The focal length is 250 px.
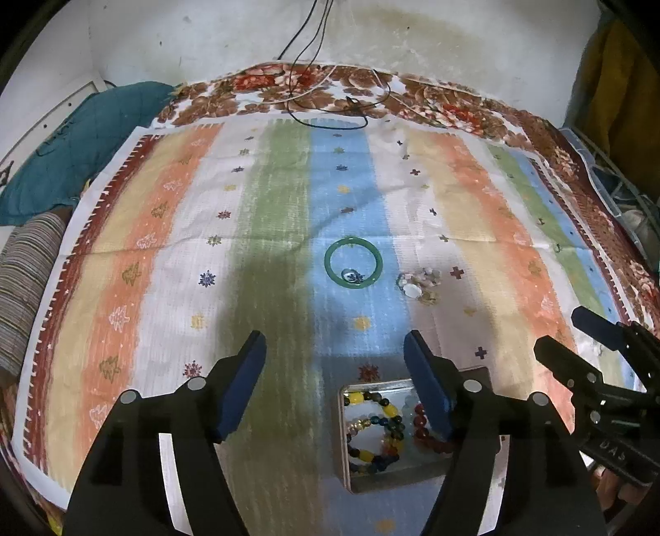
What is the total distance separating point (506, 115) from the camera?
671 mm

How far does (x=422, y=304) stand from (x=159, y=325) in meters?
0.322

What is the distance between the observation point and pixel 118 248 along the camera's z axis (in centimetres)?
29.8

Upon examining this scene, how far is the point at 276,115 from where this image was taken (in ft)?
1.794

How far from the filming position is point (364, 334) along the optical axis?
27.3 cm

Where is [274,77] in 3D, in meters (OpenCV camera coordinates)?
(-0.197, -0.642, 0.640)

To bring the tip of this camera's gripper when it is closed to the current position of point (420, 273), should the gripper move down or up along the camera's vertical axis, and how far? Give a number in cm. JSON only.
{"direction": "up", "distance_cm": 3.3}

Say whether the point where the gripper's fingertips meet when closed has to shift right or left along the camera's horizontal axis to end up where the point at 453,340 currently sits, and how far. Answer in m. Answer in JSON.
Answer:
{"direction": "right", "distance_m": 0.142}

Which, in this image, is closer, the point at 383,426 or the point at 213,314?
the point at 383,426

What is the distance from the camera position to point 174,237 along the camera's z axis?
31.9cm

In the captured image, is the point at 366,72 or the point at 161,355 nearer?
the point at 161,355

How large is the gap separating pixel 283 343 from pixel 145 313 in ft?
0.604

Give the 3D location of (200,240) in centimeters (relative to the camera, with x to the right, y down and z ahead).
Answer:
(-18.8, -4.4, 31.8)

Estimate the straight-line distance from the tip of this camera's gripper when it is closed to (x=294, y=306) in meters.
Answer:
0.159

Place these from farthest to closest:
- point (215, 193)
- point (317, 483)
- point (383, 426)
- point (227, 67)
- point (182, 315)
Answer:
point (227, 67), point (215, 193), point (182, 315), point (383, 426), point (317, 483)

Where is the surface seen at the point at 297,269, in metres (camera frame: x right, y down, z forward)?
(-0.046, -0.003, 0.312)

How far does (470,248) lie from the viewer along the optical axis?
0.351 metres

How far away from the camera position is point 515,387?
0.772ft

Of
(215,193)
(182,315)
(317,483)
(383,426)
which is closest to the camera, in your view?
(317,483)

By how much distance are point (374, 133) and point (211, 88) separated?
0.578 meters

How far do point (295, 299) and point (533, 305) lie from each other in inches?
14.18

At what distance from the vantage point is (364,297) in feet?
0.980

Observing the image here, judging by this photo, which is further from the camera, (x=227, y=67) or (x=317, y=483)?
(x=227, y=67)

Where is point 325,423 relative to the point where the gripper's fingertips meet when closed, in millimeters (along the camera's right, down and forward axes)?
(-9, 111, 82)

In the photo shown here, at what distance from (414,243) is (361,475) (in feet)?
0.976

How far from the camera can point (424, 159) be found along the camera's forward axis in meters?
0.480

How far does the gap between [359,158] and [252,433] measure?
1.547 feet
